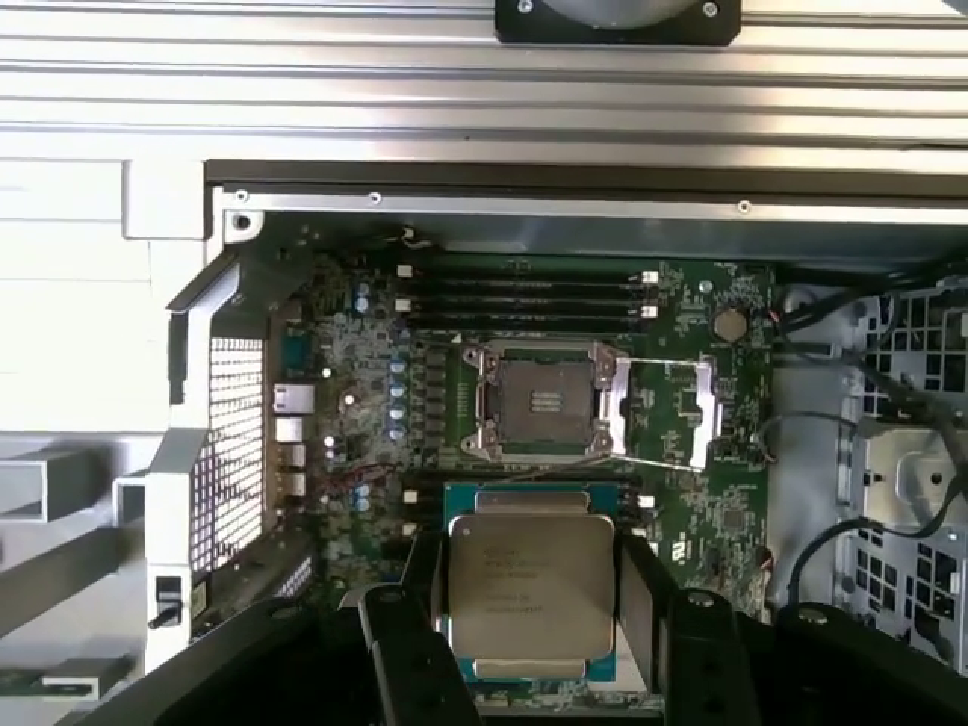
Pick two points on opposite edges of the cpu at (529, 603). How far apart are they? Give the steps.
Actual span ≈ 4.9 cm
Edges: (529, 487), (529, 678)
Span in the image = 678 - 487 = 191 px
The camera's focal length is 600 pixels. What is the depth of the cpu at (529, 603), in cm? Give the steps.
Distance = focal length × actual span / span in the image = 600 × 4.9 / 191 = 15.4 cm
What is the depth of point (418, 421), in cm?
37.3
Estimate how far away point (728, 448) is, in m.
0.373
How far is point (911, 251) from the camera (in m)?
0.334
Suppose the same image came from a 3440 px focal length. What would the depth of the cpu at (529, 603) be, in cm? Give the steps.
Distance = focal length × actual span / span in the image = 3440 × 4.9 / 191 = 88.3 cm
